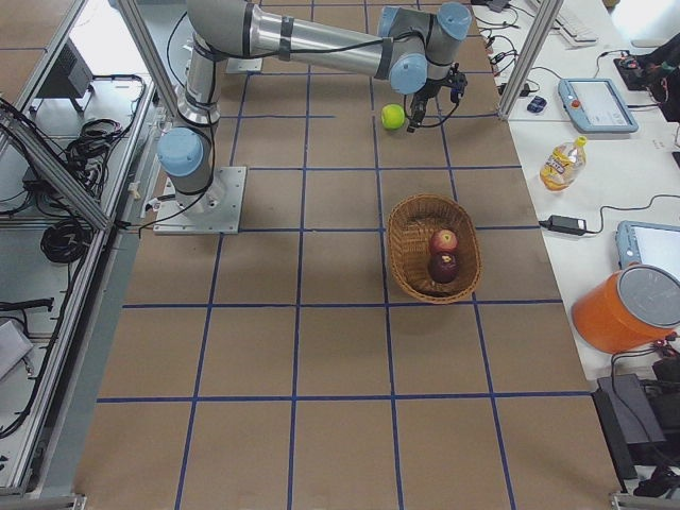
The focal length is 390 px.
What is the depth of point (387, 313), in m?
1.048
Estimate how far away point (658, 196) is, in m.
1.328
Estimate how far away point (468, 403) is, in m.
0.935
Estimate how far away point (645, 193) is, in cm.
133.6
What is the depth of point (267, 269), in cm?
111.7
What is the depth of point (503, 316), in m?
1.039
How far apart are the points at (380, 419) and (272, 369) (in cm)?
28.8
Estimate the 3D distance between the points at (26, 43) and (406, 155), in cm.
160.1
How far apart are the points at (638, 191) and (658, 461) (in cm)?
86.4
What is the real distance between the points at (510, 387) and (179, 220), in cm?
101.8
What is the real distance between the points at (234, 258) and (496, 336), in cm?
74.8
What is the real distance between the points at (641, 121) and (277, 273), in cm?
147.8
